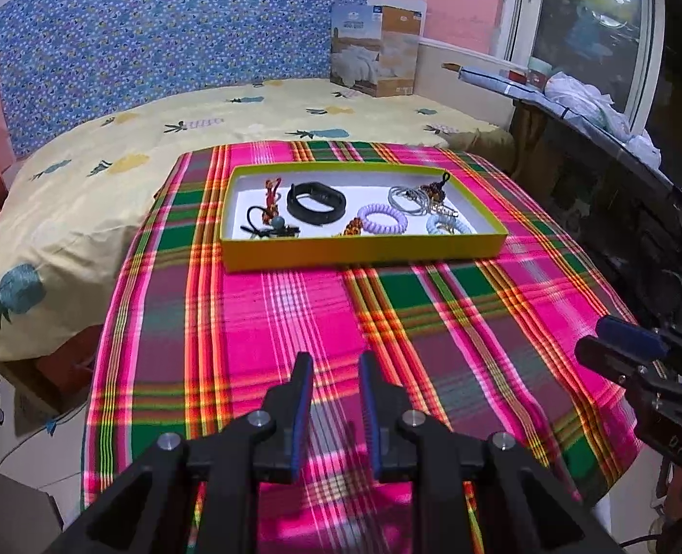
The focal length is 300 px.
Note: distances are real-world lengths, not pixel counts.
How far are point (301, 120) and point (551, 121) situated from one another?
37.73 inches

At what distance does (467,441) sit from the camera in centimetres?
7.1

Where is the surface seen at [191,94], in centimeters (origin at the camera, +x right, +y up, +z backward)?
(-66.3, 82.2, -103.3)

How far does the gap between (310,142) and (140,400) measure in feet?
1.483

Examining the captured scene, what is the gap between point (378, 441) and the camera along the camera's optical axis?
0.073m

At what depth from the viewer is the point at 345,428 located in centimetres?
15.9

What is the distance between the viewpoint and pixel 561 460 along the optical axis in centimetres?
13.8

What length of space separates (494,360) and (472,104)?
147.0 centimetres

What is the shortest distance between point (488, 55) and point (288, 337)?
157.6cm

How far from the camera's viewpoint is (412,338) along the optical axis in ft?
0.697

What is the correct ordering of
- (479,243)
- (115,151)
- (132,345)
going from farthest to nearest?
(115,151) > (479,243) > (132,345)

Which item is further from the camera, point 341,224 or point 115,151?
point 115,151

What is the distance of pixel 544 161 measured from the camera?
101.7cm

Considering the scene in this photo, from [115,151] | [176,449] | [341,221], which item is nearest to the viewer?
[176,449]

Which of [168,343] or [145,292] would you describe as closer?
[168,343]

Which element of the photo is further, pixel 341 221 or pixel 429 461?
pixel 341 221

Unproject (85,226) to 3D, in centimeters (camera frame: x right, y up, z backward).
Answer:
(-44.4, 9.1, -37.2)

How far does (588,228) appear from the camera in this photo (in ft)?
2.059

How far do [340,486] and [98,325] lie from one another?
1.954ft

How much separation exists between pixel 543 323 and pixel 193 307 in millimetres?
308

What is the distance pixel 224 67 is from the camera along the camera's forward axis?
3.597ft

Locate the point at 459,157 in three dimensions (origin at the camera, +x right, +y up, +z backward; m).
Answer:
(0.232, 0.233, -0.516)

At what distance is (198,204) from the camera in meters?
0.307
